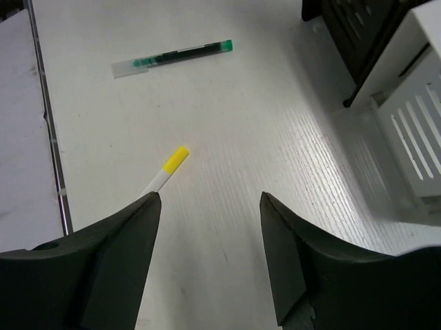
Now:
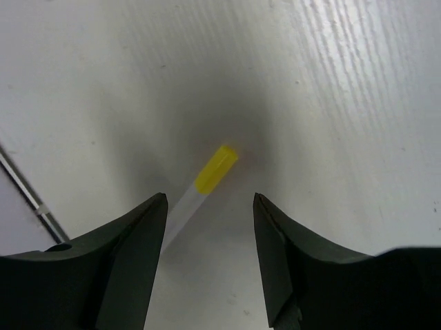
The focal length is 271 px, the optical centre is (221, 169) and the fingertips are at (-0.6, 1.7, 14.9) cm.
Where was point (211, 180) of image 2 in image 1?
[172, 164]
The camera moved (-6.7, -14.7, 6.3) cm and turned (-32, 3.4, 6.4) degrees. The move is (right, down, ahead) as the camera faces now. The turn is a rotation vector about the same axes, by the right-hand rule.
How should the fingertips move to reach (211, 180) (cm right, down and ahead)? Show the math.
Match in image 1: (172, 164)
Lens distortion: small
With the camera's turn undone = (172, 164) rotated by (32, -3.4, -6.4) degrees = (134, 0)
Disparity in y = 0 - 180 = -180 px
Pixels from centre = 0 - 169 = -169 px
Depth = (focal length * move down - pixels from centre * move ahead) / disparity = (271 * (-14.7) - (-169) * 6.3) / (-180) = (-3983.7 - (-1064.7)) / (-180) = -2919 / (-180) = 16.2 cm
Right of the camera = (x - centre x) * depth / focal length = (211 - 221) * 16.2 / 271 = -0.6 cm
Down from the camera = (y - centre y) * depth / focal length = (180 - 169) * 16.2 / 271 = 0.7 cm
From the fingertips = (right, down, depth) - fingertips = (-0.6, 0.7, 16.2) - (-0.6, 1.7, 14.9) = (0.0, -1.0, 1.3) cm
Between the fingers? no
